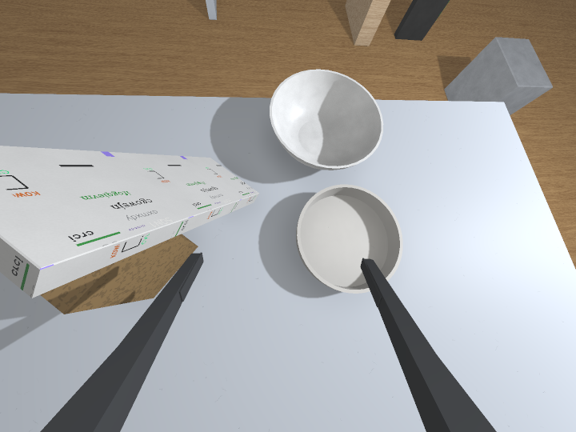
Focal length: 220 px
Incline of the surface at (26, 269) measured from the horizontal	35°
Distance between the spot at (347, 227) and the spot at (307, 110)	7 inches
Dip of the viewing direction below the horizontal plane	73°
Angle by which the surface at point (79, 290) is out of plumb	89°
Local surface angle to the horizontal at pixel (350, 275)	0°
